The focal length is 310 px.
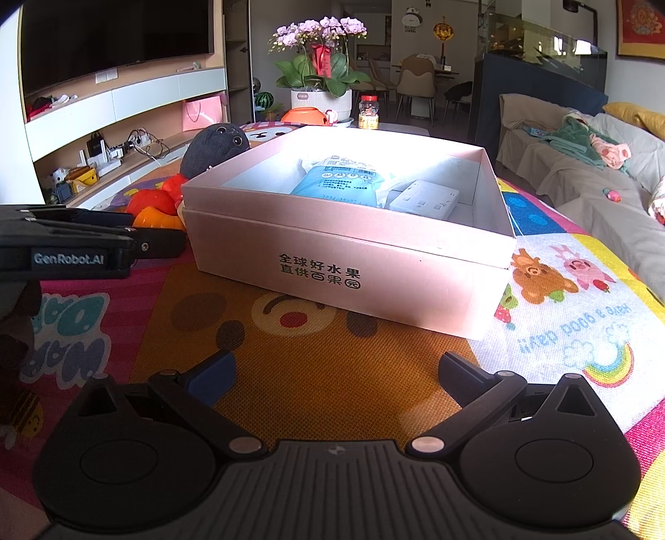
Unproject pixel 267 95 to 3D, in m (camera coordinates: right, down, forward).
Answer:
(-0.683, -1.832, 2.620)

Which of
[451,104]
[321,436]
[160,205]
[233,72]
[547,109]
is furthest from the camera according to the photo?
[451,104]

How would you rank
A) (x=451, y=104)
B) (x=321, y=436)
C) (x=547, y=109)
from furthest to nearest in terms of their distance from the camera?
(x=451, y=104) > (x=547, y=109) > (x=321, y=436)

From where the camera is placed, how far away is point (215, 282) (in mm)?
205

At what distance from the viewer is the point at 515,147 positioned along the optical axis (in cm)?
131.7

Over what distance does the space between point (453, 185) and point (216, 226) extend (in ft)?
0.763

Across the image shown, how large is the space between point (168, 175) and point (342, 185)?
0.275 metres

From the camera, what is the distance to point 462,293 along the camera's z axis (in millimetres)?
148

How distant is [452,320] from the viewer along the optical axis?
160 millimetres

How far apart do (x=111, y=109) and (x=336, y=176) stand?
6.033 feet

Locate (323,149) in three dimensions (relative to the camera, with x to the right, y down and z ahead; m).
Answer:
(-0.013, -0.140, 0.311)

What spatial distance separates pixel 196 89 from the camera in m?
1.803

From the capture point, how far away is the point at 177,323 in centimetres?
17.4

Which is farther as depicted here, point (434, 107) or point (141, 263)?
point (434, 107)

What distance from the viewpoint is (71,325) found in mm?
165

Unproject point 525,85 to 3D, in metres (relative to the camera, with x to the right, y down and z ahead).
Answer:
(1.232, -1.269, 1.436)

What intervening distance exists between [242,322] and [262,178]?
134 millimetres

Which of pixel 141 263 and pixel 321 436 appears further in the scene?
pixel 141 263

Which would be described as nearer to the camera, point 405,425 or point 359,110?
point 405,425

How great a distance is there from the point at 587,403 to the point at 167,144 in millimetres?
2348

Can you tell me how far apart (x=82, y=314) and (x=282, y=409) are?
17.5 centimetres

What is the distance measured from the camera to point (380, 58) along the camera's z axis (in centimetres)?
450.0

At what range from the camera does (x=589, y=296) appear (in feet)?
0.596
